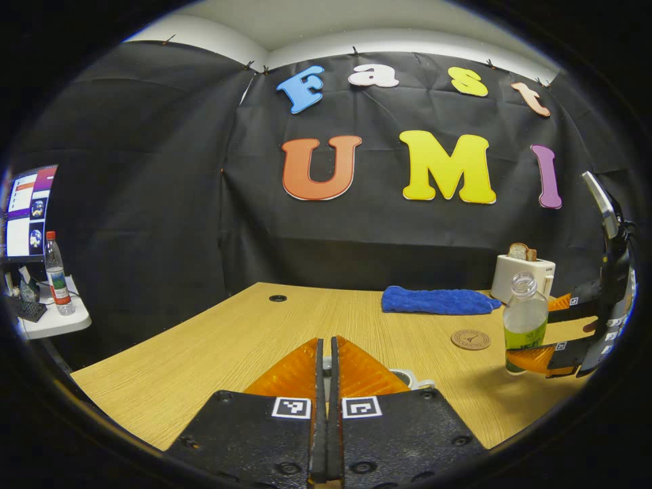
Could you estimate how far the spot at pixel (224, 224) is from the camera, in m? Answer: In camera coordinates, the spot at pixel (224, 224) has a depth of 0.821 meters.
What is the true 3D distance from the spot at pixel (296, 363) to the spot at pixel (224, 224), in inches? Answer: The spot at pixel (296, 363) and the spot at pixel (224, 224) are 33.0 inches apart.
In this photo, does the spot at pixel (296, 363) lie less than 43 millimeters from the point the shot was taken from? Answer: No
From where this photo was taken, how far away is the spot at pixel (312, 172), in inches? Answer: The camera sees the spot at pixel (312, 172) at a depth of 30.4 inches.
